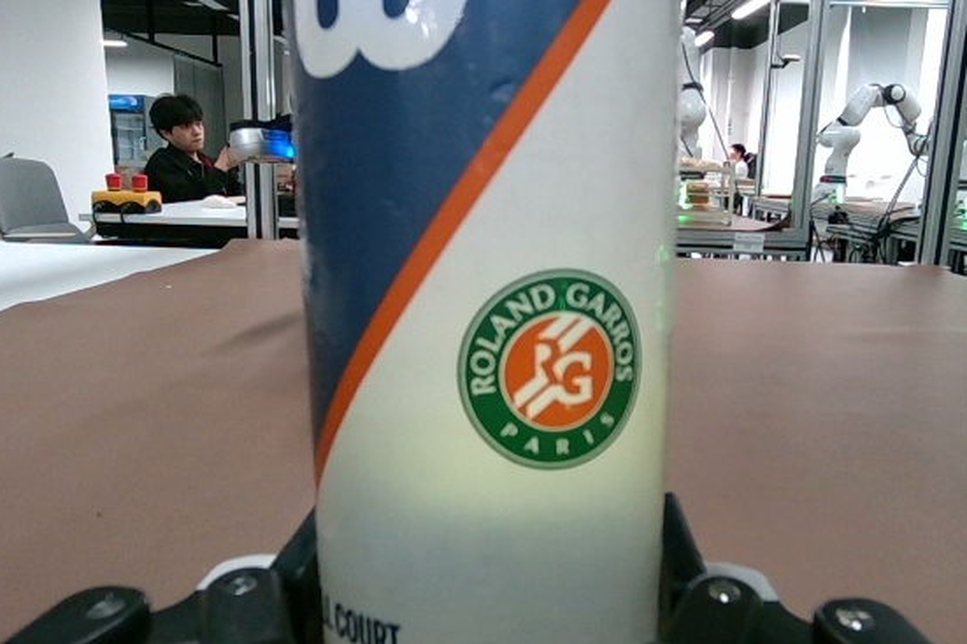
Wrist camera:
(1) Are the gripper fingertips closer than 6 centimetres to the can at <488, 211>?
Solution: No.
